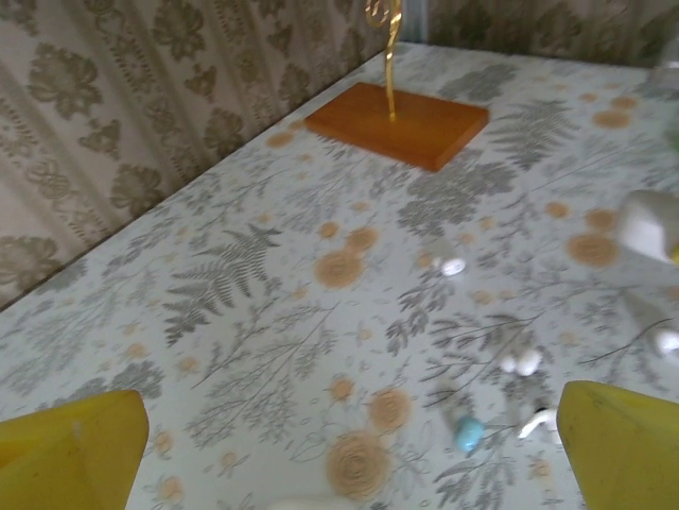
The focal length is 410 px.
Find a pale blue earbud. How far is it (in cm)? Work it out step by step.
Location: (468, 432)
Edge pixels: (465, 452), (472, 416)
Size in the image = sqrt((472 - 465)^2 + (452 - 416)^2) = 37 px
Real size ≈ 2.1 cm
Depth = focal length * real size / size in the image = 410 * 2.1 / 37 = 23.3 cm
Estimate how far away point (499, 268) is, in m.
0.35
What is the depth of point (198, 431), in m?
0.30
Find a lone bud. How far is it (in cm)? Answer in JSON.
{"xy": [450, 265], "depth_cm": 35.0}
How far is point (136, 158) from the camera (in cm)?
49.6
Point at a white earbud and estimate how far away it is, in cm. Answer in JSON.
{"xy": [520, 360], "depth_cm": 28.4}
